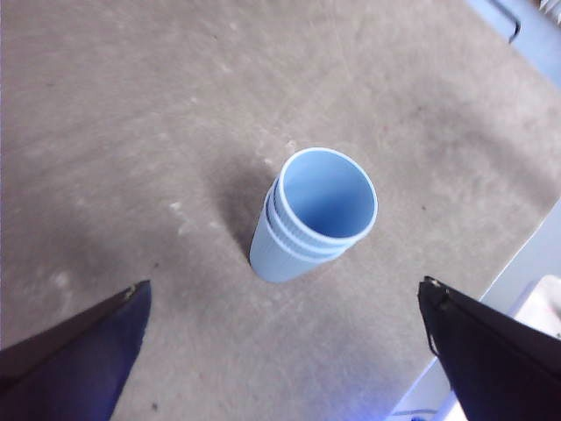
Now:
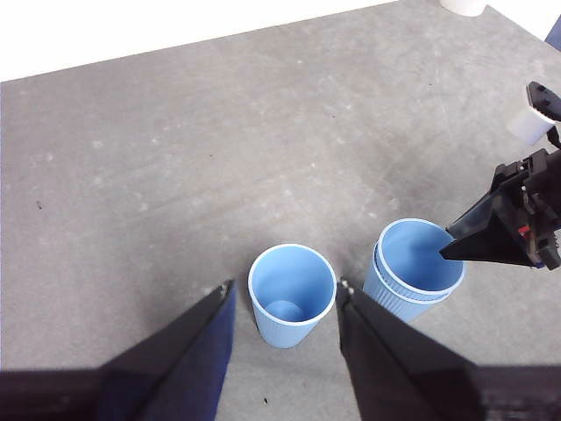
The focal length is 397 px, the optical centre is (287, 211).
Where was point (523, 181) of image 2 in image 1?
moved
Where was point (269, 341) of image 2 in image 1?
hidden
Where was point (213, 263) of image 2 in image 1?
[66, 237]
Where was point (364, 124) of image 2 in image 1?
[252, 49]
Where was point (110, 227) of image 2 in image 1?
out of view
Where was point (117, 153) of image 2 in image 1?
out of view
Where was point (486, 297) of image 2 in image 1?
[385, 245]
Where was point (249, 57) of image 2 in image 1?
out of view
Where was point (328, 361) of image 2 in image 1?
[227, 341]
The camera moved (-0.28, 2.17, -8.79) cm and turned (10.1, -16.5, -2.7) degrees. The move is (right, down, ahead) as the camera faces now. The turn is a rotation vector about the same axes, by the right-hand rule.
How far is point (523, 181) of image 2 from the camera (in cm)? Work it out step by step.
Match in image 1: it moved, so can't triangulate
Depth by eye ~ 34.0 cm
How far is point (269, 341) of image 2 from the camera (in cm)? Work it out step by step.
Match in image 1: hidden, so can't triangulate
Depth by eye ~ 42.7 cm
